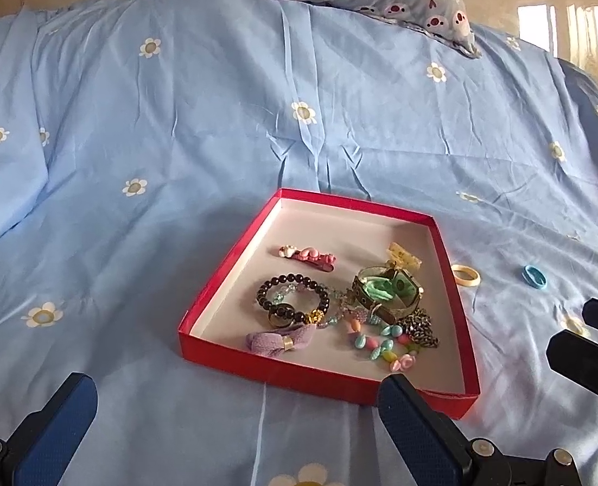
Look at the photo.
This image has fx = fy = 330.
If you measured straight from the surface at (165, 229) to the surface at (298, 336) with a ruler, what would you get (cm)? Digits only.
27.6
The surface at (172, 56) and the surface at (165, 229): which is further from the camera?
surface at (172, 56)
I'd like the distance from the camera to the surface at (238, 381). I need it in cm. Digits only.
21.4
